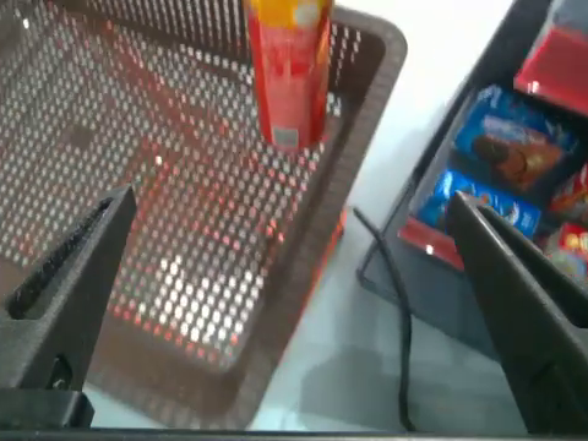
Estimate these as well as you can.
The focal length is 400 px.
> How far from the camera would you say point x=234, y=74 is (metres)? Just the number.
0.416
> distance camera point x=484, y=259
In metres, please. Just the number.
0.107
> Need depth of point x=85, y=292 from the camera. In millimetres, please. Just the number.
87
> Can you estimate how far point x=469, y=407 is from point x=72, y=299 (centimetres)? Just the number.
110.2
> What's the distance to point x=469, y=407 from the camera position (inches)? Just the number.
38.9
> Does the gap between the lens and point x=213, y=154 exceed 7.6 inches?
Yes
